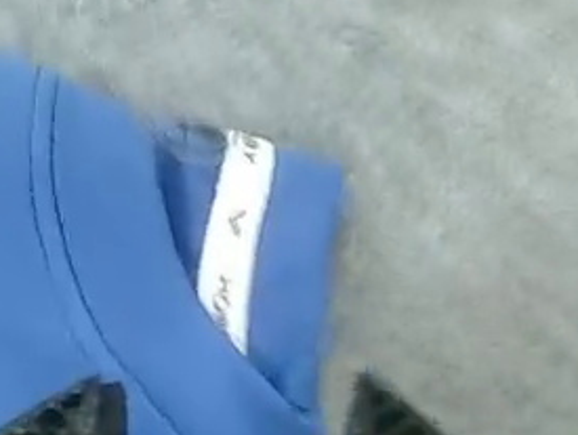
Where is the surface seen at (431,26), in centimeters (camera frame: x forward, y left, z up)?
(22.0, -3.1, 4.2)

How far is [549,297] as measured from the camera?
226mm

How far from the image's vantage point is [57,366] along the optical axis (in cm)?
18.6

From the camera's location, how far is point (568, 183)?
0.745 ft

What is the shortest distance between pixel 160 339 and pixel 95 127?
0.149 feet

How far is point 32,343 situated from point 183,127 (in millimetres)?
56

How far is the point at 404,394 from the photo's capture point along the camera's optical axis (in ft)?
0.709

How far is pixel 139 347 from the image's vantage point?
0.634ft

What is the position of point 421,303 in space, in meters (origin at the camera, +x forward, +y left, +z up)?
(0.218, -0.029, -0.019)

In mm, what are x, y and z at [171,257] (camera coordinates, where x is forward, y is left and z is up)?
(196, 24, -8)

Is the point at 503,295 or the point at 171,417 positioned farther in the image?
the point at 503,295

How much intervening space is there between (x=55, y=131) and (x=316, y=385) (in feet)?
0.257

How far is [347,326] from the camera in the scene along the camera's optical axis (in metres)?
0.213

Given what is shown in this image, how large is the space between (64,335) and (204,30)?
0.072m

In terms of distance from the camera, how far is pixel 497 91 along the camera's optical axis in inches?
8.79

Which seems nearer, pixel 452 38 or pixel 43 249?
pixel 43 249

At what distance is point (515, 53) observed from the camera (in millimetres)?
224

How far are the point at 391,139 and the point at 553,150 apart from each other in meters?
0.038

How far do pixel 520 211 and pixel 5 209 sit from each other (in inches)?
4.51

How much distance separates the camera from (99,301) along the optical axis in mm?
191
